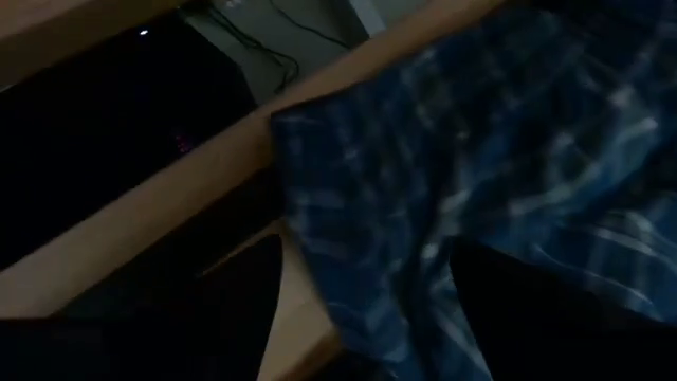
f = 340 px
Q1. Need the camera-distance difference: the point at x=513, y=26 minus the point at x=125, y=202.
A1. The point at x=513, y=26 sits 4.9 centimetres further back.

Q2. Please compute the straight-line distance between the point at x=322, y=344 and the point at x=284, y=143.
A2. Around 9.3 centimetres, point to point.

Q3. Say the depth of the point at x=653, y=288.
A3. Looks like 16.7 centimetres.

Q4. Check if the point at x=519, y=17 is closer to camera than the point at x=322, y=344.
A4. no

